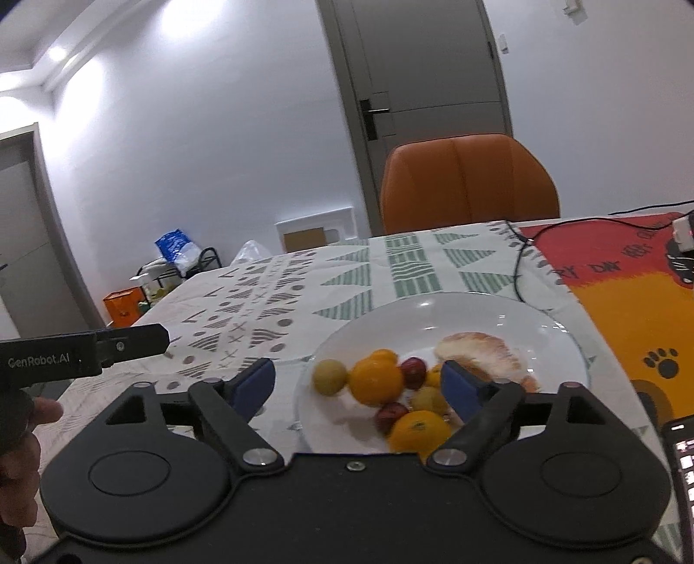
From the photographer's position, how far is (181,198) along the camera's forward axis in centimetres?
180.4

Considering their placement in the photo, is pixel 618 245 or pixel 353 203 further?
pixel 353 203

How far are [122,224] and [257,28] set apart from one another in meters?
1.66

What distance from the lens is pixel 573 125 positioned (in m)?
0.87

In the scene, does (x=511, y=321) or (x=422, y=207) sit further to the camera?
(x=422, y=207)

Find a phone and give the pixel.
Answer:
[683,460]

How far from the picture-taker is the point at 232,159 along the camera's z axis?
1.68m

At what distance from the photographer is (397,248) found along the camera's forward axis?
0.52m

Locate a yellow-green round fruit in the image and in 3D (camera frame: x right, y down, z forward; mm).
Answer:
[329, 377], at (-19, 65, 225)

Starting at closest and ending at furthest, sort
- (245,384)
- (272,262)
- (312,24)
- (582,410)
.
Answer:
1. (582,410)
2. (245,384)
3. (272,262)
4. (312,24)

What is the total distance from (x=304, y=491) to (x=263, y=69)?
75.38 inches

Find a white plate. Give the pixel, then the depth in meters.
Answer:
[433, 312], 0.286 meters

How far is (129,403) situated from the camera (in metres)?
0.07

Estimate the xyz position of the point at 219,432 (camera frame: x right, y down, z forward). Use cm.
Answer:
(-3.1, 3.3, 6.2)

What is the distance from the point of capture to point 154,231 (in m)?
1.92

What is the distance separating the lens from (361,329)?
0.925 ft

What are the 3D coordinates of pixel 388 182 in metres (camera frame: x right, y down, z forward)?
(0.077, -0.248, 0.748)

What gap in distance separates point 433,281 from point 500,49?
5.278 ft

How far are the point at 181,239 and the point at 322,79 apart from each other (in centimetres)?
129.7

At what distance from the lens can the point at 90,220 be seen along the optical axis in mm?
1920
